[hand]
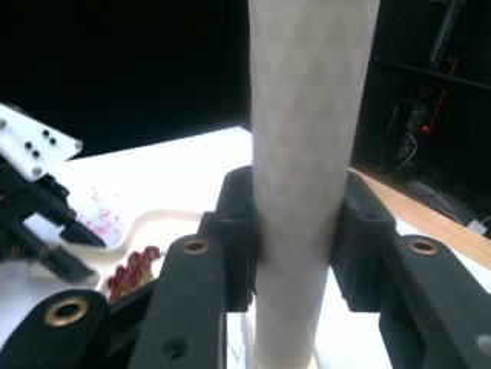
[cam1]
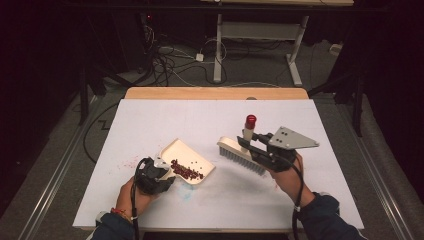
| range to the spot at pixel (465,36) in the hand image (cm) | 164.8 |
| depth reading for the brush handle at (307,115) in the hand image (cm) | 6.7 |
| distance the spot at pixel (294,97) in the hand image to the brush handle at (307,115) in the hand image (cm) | 0.5 |
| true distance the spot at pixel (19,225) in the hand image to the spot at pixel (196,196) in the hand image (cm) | 21.7 |
